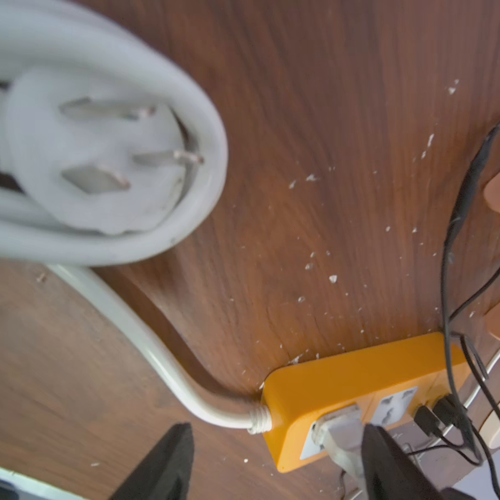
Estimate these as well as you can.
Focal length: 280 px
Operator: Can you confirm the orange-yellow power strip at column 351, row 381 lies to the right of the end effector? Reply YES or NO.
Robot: YES
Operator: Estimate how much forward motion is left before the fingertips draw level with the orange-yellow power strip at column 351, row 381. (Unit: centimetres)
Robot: Around 6.0 centimetres
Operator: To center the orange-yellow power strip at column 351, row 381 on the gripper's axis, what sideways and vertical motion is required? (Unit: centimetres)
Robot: 4.6 centimetres right, then 4.8 centimetres down
